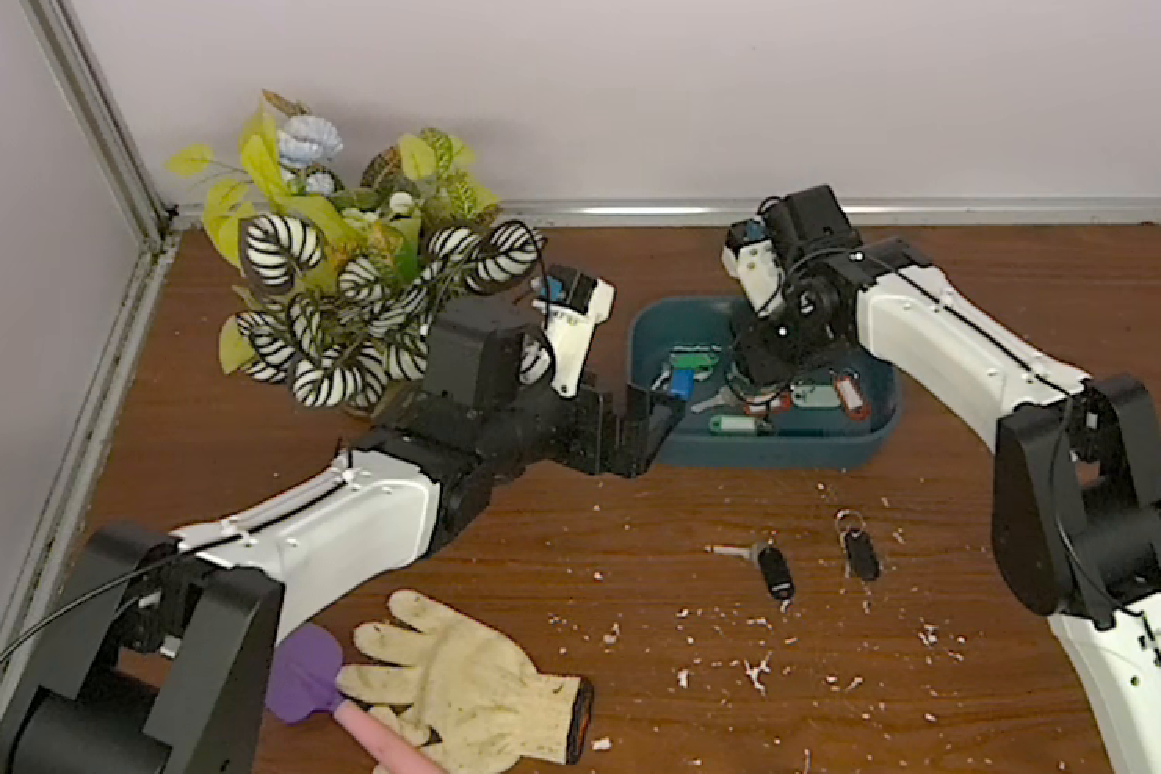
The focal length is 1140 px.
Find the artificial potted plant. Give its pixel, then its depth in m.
(359, 281), 0.875 m
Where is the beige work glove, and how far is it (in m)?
(433, 679), 0.900 m
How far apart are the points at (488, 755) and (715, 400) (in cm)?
38.2
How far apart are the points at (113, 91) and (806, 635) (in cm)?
86.1
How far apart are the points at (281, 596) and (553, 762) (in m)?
0.433
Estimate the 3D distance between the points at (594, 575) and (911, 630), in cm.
26.7
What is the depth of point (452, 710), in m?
0.889
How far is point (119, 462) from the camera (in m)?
1.062
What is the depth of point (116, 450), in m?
1.066
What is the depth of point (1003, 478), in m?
0.668
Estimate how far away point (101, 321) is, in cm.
120.9
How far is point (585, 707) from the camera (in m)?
0.884
